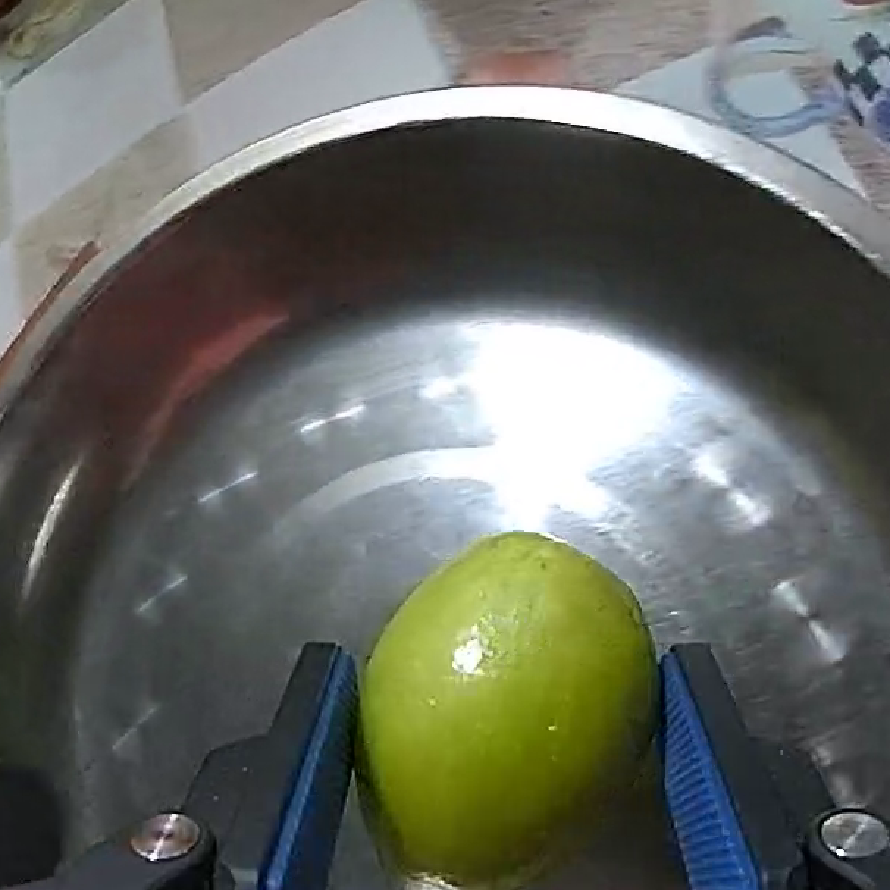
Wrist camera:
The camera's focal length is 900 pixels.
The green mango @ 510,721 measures 0.045 m across.
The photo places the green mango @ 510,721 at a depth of 0.103 m.
